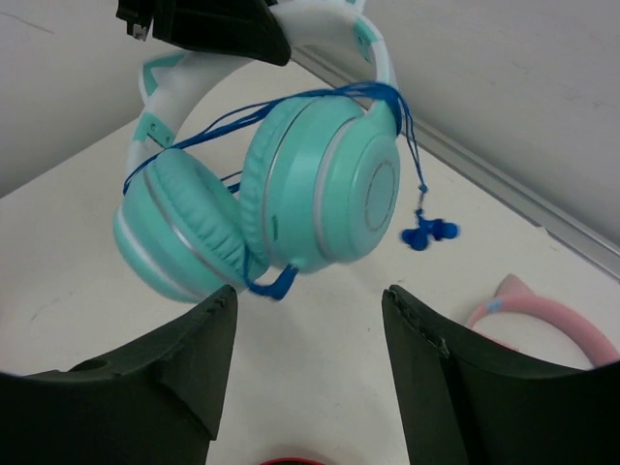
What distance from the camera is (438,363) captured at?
85 mm

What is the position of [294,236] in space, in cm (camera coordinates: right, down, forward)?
(-0.8, 0.1, 15.4)

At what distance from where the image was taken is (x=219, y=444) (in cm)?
40.3

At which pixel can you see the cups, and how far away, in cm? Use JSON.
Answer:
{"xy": [329, 188], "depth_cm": 14.8}

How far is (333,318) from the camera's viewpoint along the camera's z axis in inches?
18.09

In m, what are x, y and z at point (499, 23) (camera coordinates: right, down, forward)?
(0.223, -0.255, 0.455)

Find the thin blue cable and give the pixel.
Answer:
(386,92)

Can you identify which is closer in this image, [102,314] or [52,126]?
[102,314]

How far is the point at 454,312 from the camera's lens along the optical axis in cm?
44.5

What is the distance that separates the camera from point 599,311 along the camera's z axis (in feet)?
1.399

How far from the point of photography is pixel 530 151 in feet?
1.713

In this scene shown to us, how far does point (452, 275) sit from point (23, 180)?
80.2 centimetres

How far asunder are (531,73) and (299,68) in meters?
0.409

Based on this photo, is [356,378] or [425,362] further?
[356,378]

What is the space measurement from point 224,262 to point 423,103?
1.848 feet

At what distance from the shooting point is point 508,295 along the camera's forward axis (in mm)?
416

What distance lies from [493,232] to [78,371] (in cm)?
50.7

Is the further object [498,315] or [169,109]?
[498,315]

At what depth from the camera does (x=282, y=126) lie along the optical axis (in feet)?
0.519
